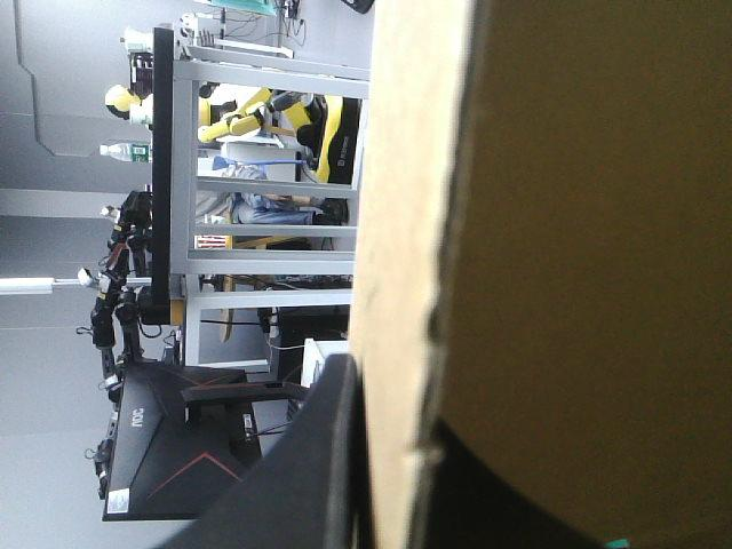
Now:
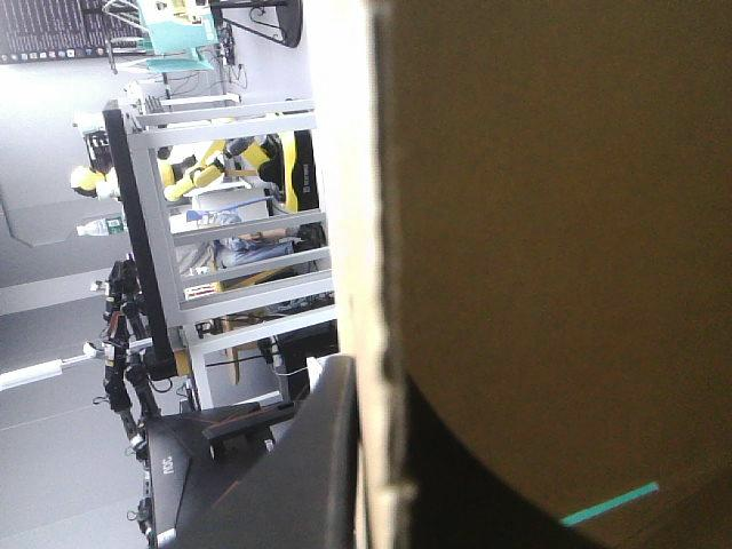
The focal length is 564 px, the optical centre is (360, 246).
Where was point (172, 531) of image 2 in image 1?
[126, 491]
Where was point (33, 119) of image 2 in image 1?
[82, 27]
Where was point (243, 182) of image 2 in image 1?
[276, 140]
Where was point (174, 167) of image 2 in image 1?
[213, 108]
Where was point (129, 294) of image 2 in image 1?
[139, 227]
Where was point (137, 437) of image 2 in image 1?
[113, 378]
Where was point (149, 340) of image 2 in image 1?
[148, 279]
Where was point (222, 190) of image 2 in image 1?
[254, 143]
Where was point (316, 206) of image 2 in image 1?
[347, 182]
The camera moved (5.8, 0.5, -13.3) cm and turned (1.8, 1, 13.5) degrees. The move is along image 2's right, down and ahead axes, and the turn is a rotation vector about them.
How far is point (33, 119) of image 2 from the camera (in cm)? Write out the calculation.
In image 1: (82, 27)
Lens distortion: small
Without the rotation = (82, 27) rotated by (-1.8, -1, -13.5) degrees = (31, 117)
Shift in x = 31 - 33 = -2 px, too small to triangulate
Estimated depth ≈ 487.3 cm
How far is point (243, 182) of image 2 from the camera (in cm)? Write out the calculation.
In image 1: (276, 140)
Lens distortion: small
Without the rotation = (276, 140) rotated by (-1.8, -1, -13.5) degrees = (246, 181)
Shift in x = 246 - 243 = 3 px, too small to triangulate
Estimated depth ≈ 365.1 cm
